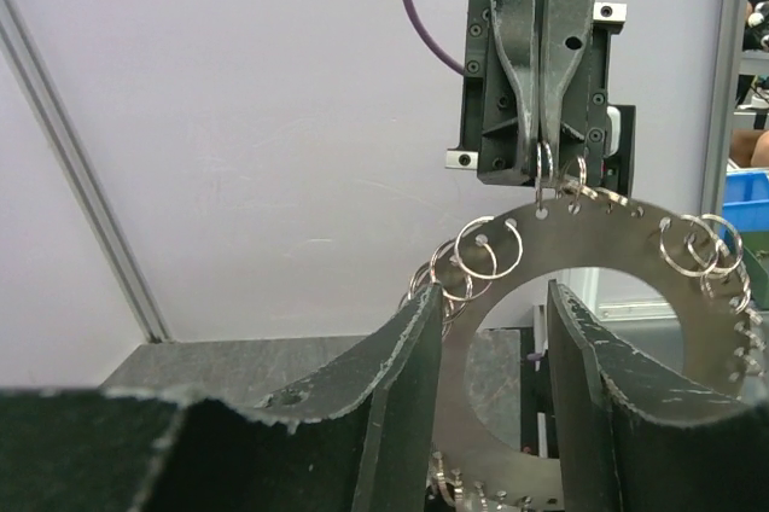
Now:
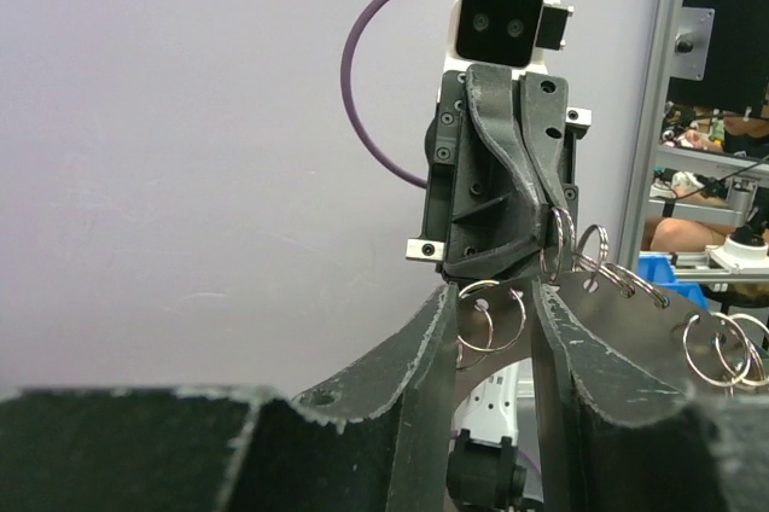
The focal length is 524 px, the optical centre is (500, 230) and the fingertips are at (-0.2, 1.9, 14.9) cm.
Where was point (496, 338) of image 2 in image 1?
[499, 265]
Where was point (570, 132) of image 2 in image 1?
[604, 30]
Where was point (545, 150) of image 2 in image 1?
[560, 64]
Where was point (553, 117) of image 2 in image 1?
[576, 24]
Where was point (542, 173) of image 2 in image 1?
[544, 97]
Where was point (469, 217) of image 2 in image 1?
[495, 132]
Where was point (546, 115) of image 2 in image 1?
[569, 22]
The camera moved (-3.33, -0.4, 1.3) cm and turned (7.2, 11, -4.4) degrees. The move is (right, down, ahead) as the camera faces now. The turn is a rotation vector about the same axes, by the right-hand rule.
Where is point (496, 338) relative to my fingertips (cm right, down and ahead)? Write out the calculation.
Match in image 1: (499, 265)
Lens distortion: small
Without the rotation = (499, 265) rotated by (-7.2, -11, 4.4) degrees = (391, 329)
Disparity in x = 391 - 496 = -105 px
Pixels from centre = 391 - 500 = -109 px
Depth = (focal length · move right - pixels from centre · move ahead) / disparity = (524 · (-3.33) - (-109) · 1.3) / (-105) = (-1744.92 - (-141.7)) / (-105) = -1603.22 / (-105) = 15.3 cm
Right of the camera = (x - centre x) · depth / focal length = (496 - 500) · 15.3 / 524 = -0.1 cm
Down from the camera = (y - centre y) · depth / focal length = (338 - 230) · 15.3 / 524 = 3.2 cm
From the fingertips = (right, down, depth) - fingertips = (-0.1, 3.2, 15.3) - (-0.2, 1.9, 14.9) = (0.1, 1.3, 0.4) cm
Is that point where the fingertips would close? maybe
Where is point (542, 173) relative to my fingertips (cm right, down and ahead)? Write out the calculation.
Match in image 1: (544, 97)
Lens distortion: small
Without the rotation = (544, 97) rotated by (-7.2, -11, 4.4) degrees = (451, 165)
Disparity in x = 451 - 542 = -91 px
Pixels from centre = 451 - 500 = -49 px
Depth = (focal length · move right - pixels from centre · move ahead) / disparity = (524 · (-3.33) - (-49) · 1.3) / (-91) = (-1744.92 - (-63.7)) / (-91) = -1681.22 / (-91) = 18.5 cm
Right of the camera = (x - centre x) · depth / focal length = (542 - 500) · 18.5 / 524 = 1.5 cm
Down from the camera = (y - centre y) · depth / focal length = (173 - 230) · 18.5 / 524 = -2.0 cm
From the fingertips = (right, down, depth) - fingertips = (1.5, -2.0, 18.5) - (-0.2, 1.9, 14.9) = (1.7, -3.9, 3.6) cm
Is that point where the fingertips would close? no
